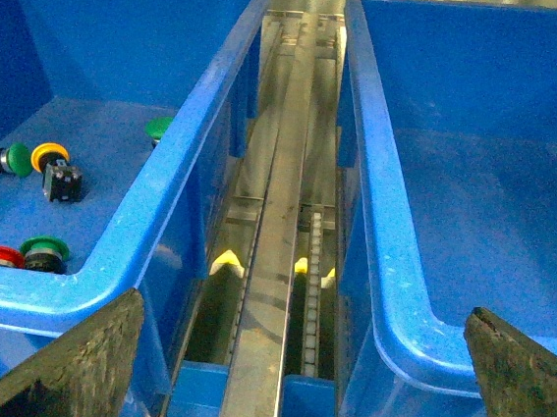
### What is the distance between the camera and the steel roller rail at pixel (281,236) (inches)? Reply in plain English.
Looking through the camera, the steel roller rail at pixel (281,236) is about 15.0 inches away.

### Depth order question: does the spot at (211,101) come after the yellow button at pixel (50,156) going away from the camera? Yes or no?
No.

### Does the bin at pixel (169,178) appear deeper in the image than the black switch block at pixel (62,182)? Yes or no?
No.

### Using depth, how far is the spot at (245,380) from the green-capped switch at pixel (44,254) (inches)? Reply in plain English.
The estimated distance from the green-capped switch at pixel (44,254) to the spot at (245,380) is 8.1 inches.

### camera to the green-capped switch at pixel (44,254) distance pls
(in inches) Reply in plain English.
Looking through the camera, the green-capped switch at pixel (44,254) is about 12.8 inches away.

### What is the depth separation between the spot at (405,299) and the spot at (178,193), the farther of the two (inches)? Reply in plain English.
The depth gap between the spot at (405,299) and the farther spot at (178,193) is 2.0 inches.

